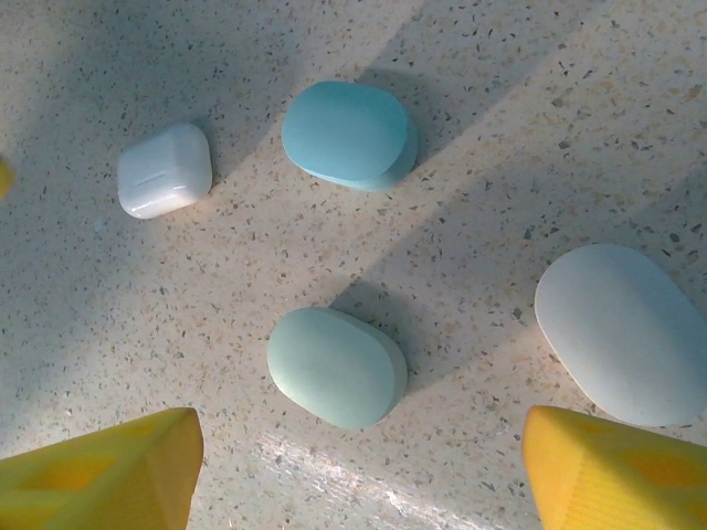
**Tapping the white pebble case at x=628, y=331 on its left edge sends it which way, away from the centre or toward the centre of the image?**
away from the centre

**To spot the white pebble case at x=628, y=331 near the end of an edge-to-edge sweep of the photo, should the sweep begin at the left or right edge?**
left

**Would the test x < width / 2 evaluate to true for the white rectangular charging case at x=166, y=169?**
yes

